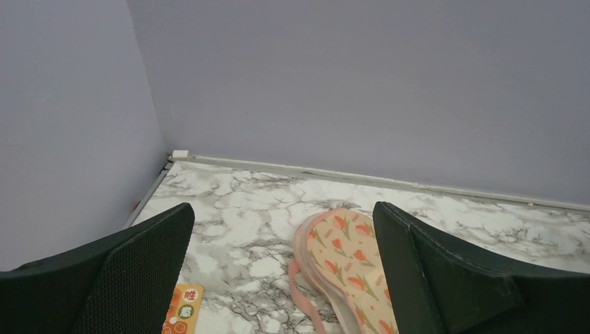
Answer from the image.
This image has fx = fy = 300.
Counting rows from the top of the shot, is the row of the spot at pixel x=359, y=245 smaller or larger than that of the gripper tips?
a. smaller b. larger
b.
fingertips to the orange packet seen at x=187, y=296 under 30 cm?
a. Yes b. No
b.
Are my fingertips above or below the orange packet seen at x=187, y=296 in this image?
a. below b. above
b.
